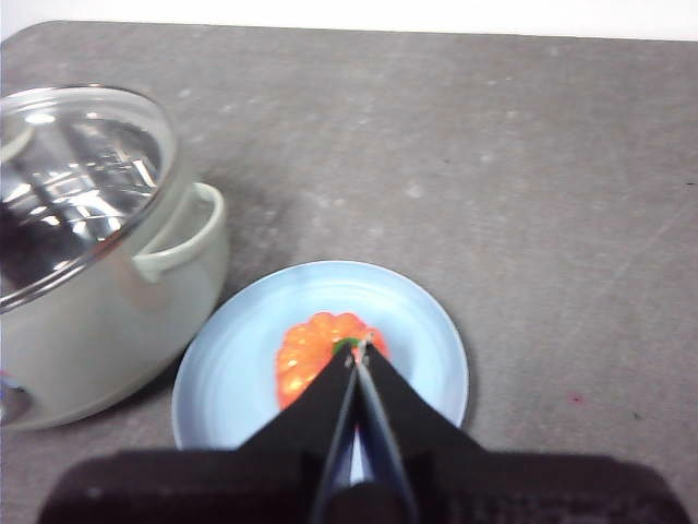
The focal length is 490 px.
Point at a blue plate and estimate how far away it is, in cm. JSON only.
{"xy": [240, 377], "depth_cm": 36.7}
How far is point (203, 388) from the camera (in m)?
0.358
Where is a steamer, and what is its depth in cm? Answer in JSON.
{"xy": [98, 273], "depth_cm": 27.9}
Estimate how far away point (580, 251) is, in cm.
41.6
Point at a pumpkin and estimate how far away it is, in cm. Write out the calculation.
Position in the image: (311, 360)
Edges: (275, 373), (369, 325)
Span in pixels = sqrt((369 - 275)**2 + (373 - 325)**2) = 106 px
True span ~ 6.8 cm
Distance = focal length * true span / span in pixels = 490 * 6.8 / 106 = 31.4 cm
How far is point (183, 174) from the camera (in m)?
0.329
